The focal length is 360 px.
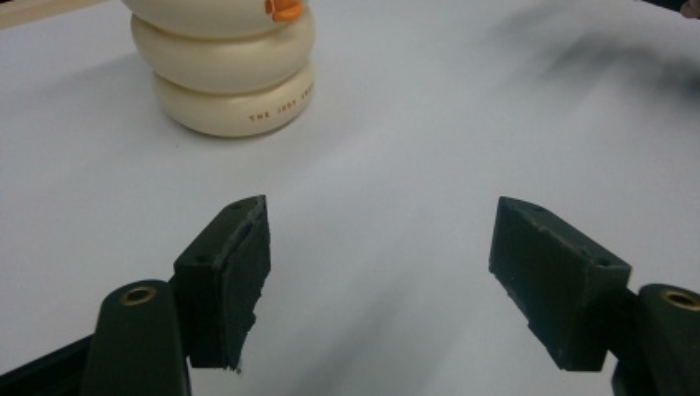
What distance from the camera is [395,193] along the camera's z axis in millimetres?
214

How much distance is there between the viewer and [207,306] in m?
0.070

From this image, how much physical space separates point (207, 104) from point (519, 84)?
244 mm

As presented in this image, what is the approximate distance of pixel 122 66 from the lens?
0.261m

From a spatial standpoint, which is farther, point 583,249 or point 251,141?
point 251,141

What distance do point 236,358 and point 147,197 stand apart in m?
0.151

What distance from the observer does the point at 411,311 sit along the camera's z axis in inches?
6.76

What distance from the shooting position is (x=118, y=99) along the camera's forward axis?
240 millimetres

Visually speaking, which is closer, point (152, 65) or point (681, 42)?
point (152, 65)

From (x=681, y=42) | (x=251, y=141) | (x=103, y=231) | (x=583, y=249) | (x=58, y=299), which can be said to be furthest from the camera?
(x=681, y=42)

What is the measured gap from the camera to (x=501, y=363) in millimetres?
161

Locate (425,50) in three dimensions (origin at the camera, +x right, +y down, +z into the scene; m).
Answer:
(0.066, -0.131, 0.315)

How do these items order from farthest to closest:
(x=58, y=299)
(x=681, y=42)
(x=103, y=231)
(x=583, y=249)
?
(x=681, y=42)
(x=103, y=231)
(x=58, y=299)
(x=583, y=249)

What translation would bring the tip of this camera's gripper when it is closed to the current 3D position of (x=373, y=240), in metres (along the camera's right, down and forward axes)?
(0.003, 0.015, 0.080)

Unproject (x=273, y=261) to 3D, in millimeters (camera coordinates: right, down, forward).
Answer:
(-39, 32, 180)

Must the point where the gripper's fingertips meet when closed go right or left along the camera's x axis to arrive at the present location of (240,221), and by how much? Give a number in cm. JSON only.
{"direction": "left", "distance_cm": 3.6}

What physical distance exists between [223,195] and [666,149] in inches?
12.38

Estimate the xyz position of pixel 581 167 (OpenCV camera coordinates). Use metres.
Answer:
(0.159, -0.021, 0.244)

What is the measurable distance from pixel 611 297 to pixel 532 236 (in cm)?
2.0

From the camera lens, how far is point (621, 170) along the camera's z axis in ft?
0.807

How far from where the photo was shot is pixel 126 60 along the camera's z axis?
266 millimetres

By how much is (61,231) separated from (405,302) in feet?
0.572

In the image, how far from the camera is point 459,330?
168 mm

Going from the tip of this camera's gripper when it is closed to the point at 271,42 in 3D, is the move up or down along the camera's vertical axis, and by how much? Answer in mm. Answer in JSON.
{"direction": "up", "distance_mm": 90}

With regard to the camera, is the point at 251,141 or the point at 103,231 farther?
the point at 251,141

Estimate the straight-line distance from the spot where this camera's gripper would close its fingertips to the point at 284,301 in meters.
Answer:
0.079

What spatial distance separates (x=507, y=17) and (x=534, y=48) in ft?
0.192
